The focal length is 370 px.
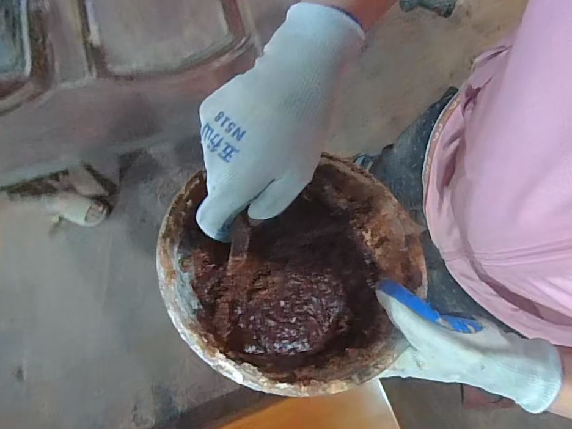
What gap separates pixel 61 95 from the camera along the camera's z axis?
63.5 cm

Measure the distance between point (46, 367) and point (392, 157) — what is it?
4.366 ft

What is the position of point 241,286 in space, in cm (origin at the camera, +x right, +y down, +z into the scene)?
(-4.1, 6.6, 33.7)

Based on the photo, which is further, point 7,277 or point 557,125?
point 7,277

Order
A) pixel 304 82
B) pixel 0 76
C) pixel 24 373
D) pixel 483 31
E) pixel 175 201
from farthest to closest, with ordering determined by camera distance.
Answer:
1. pixel 483 31
2. pixel 24 373
3. pixel 0 76
4. pixel 175 201
5. pixel 304 82

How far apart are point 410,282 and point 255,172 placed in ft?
0.548

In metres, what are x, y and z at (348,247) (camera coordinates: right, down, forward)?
(0.059, 0.032, 0.350)

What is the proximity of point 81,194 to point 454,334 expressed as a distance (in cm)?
137.6

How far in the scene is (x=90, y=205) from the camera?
4.386ft

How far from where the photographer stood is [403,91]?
4.862 feet

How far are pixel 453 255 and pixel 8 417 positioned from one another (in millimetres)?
1444

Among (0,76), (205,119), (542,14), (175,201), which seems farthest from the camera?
(0,76)

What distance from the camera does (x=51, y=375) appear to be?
4.115ft

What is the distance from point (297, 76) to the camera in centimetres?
22.7

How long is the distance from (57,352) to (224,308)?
1.289 meters

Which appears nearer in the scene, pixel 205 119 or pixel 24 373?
pixel 205 119

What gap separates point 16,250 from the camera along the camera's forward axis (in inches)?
53.32

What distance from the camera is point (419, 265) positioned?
0.305m

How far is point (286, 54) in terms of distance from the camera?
23.4cm

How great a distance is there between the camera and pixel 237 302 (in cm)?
31.9

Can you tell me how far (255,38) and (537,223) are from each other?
0.584 metres

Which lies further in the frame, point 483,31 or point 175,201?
point 483,31

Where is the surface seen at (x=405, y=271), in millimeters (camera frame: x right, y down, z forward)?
(103, 49, 316)
